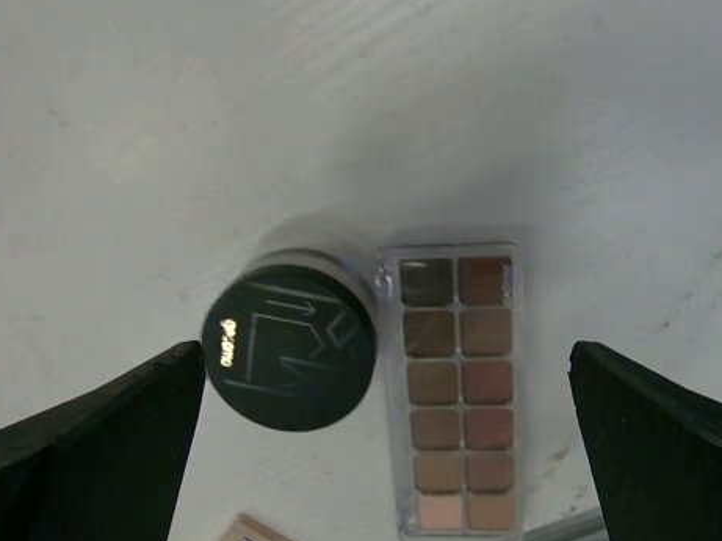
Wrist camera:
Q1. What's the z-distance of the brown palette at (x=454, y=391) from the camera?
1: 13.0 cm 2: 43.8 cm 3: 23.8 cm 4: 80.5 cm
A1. 3

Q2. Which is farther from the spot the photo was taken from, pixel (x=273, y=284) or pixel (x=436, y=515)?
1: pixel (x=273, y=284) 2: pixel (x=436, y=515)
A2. 2

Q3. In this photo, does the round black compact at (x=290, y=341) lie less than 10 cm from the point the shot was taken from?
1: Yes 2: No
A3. 2

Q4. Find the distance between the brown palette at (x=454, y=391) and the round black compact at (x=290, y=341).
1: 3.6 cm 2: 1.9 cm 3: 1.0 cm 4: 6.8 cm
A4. 4

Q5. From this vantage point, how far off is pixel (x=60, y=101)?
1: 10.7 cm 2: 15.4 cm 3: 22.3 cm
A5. 3

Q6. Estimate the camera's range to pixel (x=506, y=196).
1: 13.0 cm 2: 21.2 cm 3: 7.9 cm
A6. 2

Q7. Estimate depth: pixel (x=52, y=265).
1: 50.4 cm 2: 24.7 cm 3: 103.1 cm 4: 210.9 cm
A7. 2

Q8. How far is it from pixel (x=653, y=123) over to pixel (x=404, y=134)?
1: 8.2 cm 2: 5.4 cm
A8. 1

